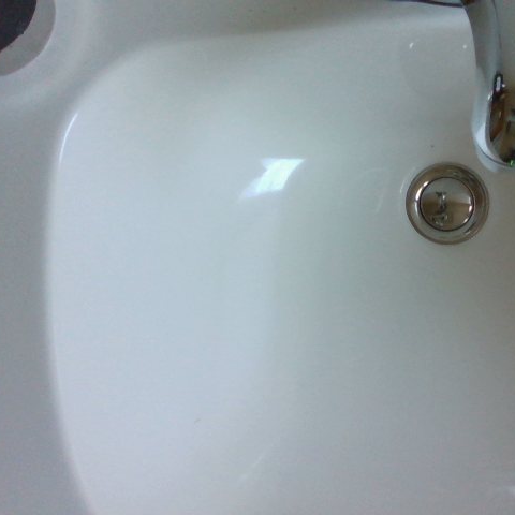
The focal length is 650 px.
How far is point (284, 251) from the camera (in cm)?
42.5
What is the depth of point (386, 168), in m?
0.427
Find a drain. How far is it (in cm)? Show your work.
Location: (446, 203)
Opposite edges: (447, 163), (447, 244)
Span in the image = 244 − 163 = 81 px
Physical span ≈ 5.4 cm
Depth = focal length × physical span ÷ span in the image = 650 × 5.4 ÷ 81 = 43.3 cm
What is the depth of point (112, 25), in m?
0.313
